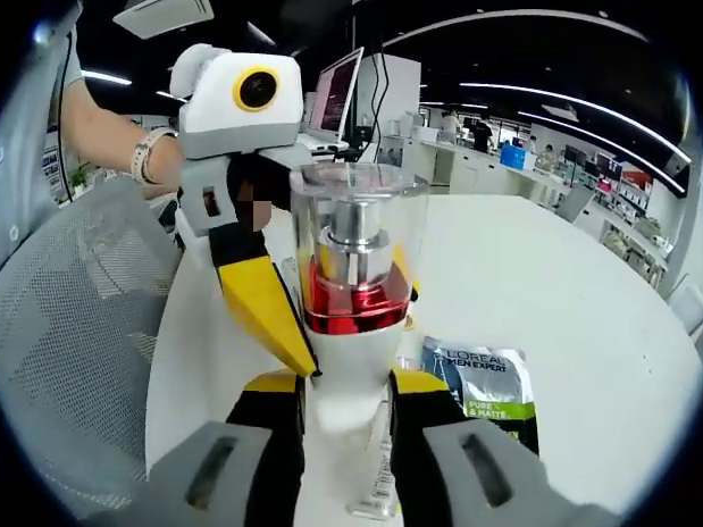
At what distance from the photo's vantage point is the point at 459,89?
4005 millimetres

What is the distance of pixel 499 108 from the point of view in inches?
153.16

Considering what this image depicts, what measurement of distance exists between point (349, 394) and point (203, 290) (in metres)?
0.254

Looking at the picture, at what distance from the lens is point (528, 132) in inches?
148.80

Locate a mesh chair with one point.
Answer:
(66, 354)

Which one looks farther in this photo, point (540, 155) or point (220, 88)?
point (540, 155)

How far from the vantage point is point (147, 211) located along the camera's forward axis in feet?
0.898

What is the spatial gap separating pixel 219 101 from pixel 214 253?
8.5cm

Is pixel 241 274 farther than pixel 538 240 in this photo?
No

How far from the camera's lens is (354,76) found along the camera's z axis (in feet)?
1.308

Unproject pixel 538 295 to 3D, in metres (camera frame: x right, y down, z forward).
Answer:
(0.279, 0.048, 0.273)

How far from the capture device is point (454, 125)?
386.7 cm

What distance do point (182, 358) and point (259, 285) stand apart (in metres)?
0.177

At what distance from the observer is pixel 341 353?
0.080m

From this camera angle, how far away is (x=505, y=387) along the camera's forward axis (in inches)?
6.30

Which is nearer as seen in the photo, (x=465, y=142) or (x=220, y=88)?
(x=220, y=88)

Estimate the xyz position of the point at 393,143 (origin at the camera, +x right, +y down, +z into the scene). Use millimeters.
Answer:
(740, -2090, 3759)

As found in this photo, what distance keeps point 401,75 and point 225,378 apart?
5017 millimetres
